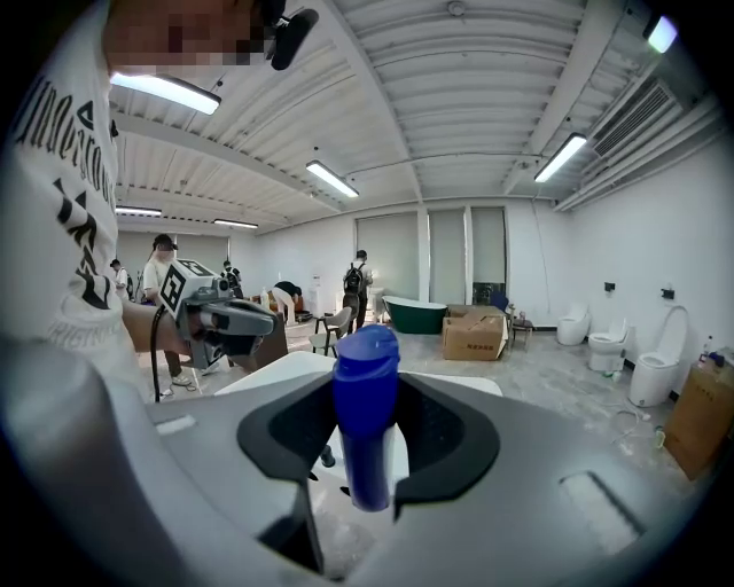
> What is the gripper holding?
It is holding a blue bottle between its dark jaws.
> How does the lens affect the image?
The wide fisheye lens bends straight lines and leaves dark, rounded corners.
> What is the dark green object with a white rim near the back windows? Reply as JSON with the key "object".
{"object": "bathtub"}
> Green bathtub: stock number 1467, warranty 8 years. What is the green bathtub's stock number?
The green bathtub's stock number is 1467.
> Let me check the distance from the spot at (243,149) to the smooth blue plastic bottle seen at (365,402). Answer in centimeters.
297
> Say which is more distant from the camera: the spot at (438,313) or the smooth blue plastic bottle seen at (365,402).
spot at (438,313)
